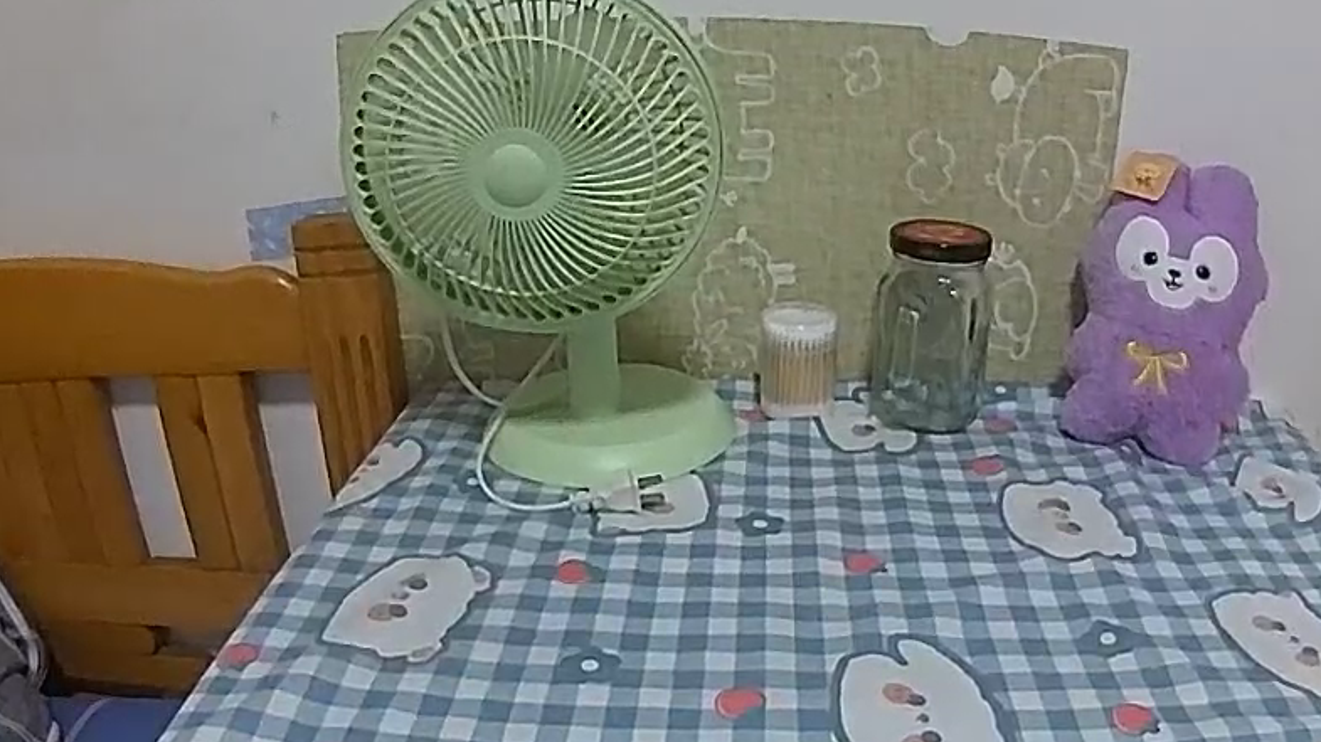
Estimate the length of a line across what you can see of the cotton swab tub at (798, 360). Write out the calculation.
Actual span ≈ 8.2 cm
Edges: (797, 303), (797, 418)
Apparent span = 418 - 303 = 115 px
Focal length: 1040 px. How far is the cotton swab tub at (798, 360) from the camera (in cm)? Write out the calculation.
Depth = focal length × actual span / apparent span = 1040 × 8.2 / 115 = 74.2 cm
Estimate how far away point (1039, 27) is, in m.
0.678
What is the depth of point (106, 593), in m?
0.900
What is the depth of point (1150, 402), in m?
0.680
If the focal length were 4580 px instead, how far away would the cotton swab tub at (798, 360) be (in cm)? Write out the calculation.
Depth = focal length × actual span / apparent span = 4580 × 8.2 / 115 = 326.6 cm
